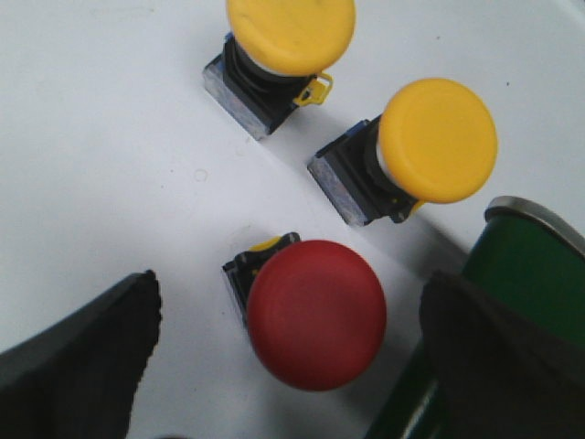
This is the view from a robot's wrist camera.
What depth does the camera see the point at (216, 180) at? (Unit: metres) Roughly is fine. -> 0.19 m
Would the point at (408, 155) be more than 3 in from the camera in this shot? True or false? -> true
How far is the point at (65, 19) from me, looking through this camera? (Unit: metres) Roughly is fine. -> 0.18 m
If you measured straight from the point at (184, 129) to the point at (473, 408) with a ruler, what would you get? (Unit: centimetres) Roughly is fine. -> 15 cm
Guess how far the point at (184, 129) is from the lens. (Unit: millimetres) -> 191 mm
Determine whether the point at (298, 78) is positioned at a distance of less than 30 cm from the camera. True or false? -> true
